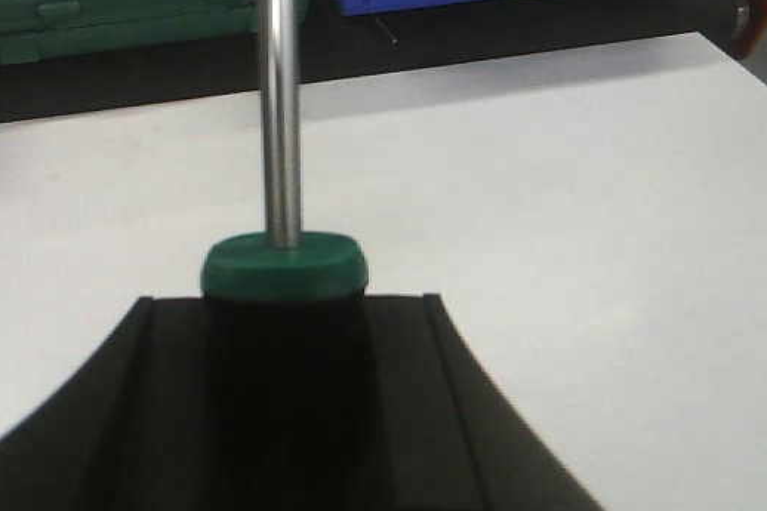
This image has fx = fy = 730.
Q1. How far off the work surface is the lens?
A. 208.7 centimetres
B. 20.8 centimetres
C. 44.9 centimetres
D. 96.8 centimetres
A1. C. 44.9 centimetres

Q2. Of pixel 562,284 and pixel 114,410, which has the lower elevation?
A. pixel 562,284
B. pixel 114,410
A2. A. pixel 562,284

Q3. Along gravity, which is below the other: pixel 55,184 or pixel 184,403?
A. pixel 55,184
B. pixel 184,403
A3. A. pixel 55,184

